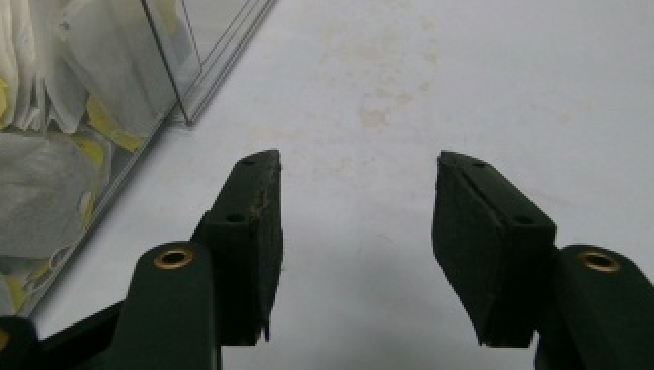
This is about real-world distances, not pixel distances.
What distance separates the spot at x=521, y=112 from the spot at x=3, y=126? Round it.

0.18 metres

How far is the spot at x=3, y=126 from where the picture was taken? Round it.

About 0.12 metres.

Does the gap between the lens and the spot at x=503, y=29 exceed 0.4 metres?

no

